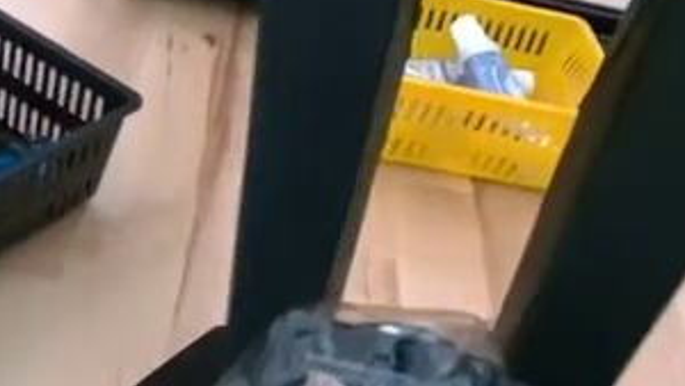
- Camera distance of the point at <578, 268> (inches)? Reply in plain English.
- The distance between the lens and the point at <578, 268> is 2.5 inches.
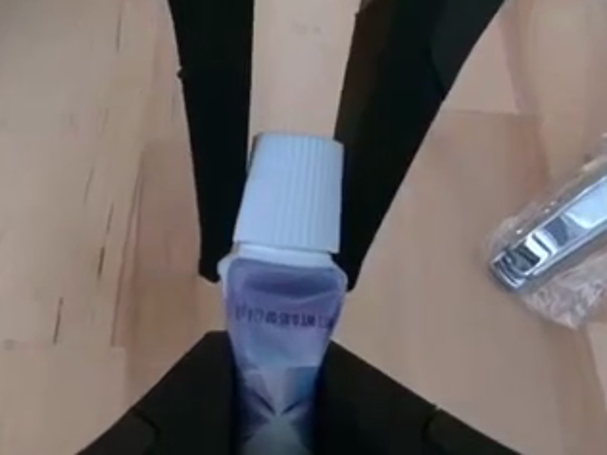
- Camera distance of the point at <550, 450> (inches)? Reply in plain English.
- The distance between the lens and the point at <550, 450> is 7.1 inches.
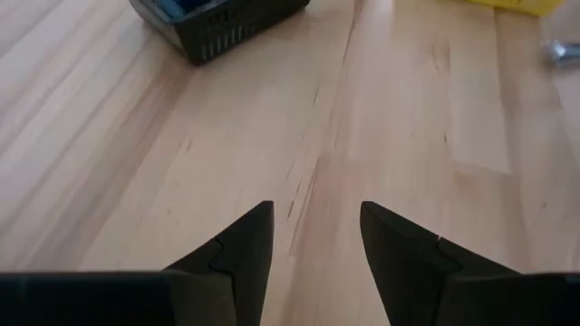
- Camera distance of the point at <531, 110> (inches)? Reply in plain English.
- The distance between the lens and the point at <531, 110> is 9.3 inches.
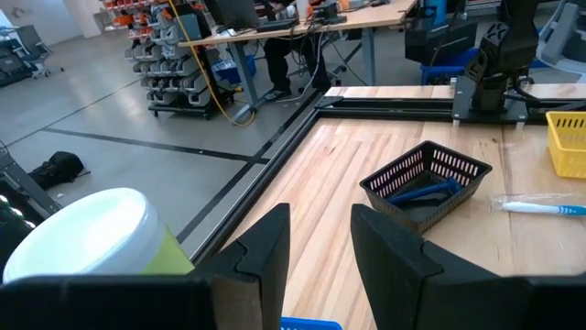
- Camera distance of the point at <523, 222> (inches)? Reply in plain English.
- The distance between the lens and the point at <523, 222> is 15.5 inches.
